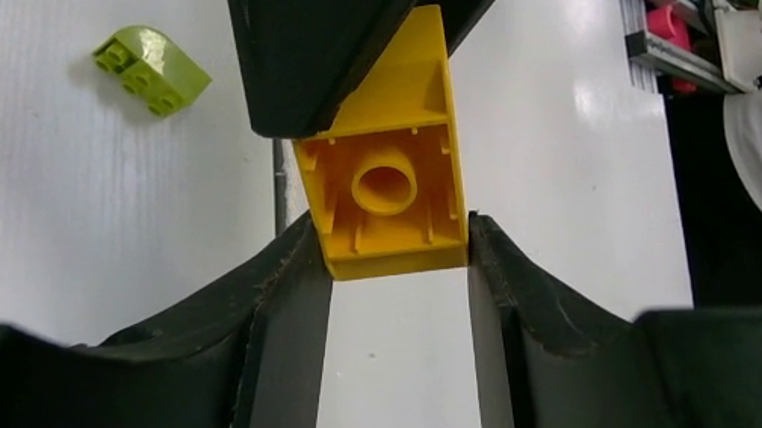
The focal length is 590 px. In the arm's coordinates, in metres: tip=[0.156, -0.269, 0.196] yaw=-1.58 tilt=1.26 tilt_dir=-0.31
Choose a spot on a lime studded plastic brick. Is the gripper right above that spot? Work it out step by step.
Lime studded plastic brick: pixel (153, 70)
Where the gripper would land: (136, 274)
Offset right in the picture: about -0.014 m, after correcting for the viewing angle (in raw pixels, the point is right of the landing spot)
Offset up in the picture: about 0.094 m
Picture right, in the arm's axes = (cos(yaw), sin(yaw)) = (cos(-1.58), sin(-1.58)) = (-0.009, -1.000)
Picture up, in the arm's axes = (-sin(yaw), cos(yaw)) = (1.000, -0.009)
Move = offset right * picture right + offset up * picture up = -0.014 * (-0.009, -1.000) + 0.094 * (1.000, -0.009) = (0.094, 0.013) m
New position = tip + move = (0.156, -0.269) + (0.094, 0.013) = (0.250, -0.256) m
Length of the move = sqrt(0.094^2 + 0.013^2) = 0.095 m
Lined up (within 0.02 m)? 0.095 >= 0.02, so no
